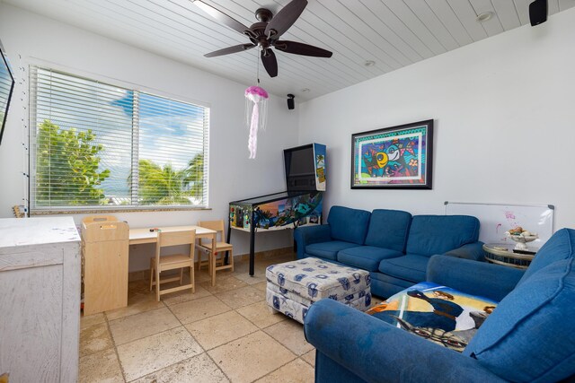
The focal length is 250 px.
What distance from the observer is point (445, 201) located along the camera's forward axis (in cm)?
305

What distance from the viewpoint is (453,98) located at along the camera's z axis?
118 inches

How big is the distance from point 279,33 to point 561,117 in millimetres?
2689

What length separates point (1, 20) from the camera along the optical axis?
2.38 metres

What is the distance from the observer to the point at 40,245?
0.94 meters

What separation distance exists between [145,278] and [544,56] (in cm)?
493

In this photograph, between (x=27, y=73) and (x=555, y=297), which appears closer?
(x=555, y=297)

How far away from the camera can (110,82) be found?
297 centimetres

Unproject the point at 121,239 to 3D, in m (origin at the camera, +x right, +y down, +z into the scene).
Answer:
(-1.62, 0.47, 2.47)

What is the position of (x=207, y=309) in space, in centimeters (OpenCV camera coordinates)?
(-78, 116, 246)

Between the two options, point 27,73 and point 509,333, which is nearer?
point 509,333

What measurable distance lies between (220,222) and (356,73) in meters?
2.96

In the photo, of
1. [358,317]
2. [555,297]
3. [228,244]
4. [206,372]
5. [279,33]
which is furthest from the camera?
[228,244]

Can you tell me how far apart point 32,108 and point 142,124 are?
995 mm

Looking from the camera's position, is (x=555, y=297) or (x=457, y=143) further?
(x=457, y=143)

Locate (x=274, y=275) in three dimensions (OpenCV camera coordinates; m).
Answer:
(-0.12, 0.78, 2.33)

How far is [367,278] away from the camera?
2348 mm

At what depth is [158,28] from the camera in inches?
105

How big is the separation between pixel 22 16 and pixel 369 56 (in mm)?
3687

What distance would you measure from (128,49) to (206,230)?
7.84 feet

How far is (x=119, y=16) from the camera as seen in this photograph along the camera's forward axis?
2510mm

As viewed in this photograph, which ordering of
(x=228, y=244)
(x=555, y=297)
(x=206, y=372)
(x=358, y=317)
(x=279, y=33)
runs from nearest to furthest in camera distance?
(x=555, y=297) → (x=358, y=317) → (x=206, y=372) → (x=279, y=33) → (x=228, y=244)

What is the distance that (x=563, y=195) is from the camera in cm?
230
